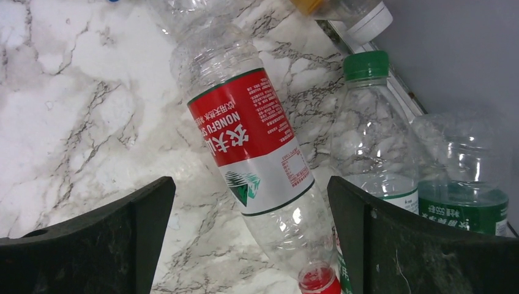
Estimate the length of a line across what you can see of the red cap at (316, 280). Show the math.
Physical size ≈ 3.1 cm
Opposite edges: (300, 280), (338, 280)
Size in pixels = 338 - 300 = 38 px
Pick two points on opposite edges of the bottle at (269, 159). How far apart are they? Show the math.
Physical size ≈ 5.7 cm
Opposite edges: (225, 180), (299, 146)
Size in pixels = √((299 - 225)² + (180 - 146)²) = 81 px
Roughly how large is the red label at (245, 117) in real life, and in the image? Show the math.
Physical size ≈ 5.8 cm
Opposite edges: (204, 138), (279, 101)
Size in pixels = √((279 - 204)² + (138 - 101)²) = 84 px
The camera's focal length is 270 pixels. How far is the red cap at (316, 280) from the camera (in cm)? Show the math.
Depth = focal length × physical size / size in pixels = 270 × 3.1 / 38 = 22.0 cm
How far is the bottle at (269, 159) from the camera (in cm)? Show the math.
Depth = focal length × physical size / size in pixels = 270 × 5.7 / 81 = 19.0 cm
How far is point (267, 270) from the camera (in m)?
0.255
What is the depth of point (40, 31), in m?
0.220
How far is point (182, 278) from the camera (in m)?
0.254
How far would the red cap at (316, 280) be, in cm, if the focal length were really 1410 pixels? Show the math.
Depth = focal length × physical size / size in pixels = 1410 × 3.1 / 38 = 115.0 cm
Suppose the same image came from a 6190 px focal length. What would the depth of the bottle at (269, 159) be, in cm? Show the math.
Depth = focal length × physical size / size in pixels = 6190 × 5.7 / 81 = 435.6 cm
